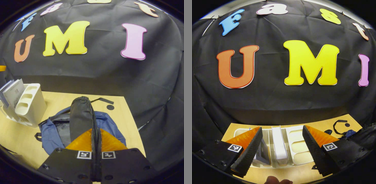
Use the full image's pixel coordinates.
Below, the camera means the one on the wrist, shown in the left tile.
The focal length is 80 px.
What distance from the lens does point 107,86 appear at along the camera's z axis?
0.640 metres

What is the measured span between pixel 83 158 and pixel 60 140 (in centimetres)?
34.5

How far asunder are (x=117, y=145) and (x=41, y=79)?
767 mm

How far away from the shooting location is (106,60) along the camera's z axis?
1.656 feet

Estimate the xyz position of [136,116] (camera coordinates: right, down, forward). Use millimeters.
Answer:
(433, 259, 704)

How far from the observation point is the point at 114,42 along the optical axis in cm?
42.6

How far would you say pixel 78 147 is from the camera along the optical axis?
0.257 ft

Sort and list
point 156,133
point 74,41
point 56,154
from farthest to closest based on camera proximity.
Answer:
point 156,133, point 74,41, point 56,154

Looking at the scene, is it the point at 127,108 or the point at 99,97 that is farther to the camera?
the point at 99,97

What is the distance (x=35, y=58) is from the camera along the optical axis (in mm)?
545

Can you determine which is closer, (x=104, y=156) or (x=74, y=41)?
(x=104, y=156)

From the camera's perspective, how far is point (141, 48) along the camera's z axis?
401 millimetres

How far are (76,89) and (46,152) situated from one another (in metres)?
0.560

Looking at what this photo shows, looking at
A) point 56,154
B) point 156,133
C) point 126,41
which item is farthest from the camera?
point 156,133

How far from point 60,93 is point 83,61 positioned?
0.377m

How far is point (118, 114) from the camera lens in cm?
51.9

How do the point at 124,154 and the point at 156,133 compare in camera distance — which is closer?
the point at 124,154

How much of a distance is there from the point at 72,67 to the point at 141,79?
1.630 feet

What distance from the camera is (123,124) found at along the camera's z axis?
442 mm

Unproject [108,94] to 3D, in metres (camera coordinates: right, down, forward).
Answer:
(0.142, 0.026, 0.703)

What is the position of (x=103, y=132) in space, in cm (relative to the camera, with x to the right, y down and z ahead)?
(1.8, 7.2, 11.8)

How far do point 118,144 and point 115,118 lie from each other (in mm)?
439

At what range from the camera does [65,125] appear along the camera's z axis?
1.294 feet
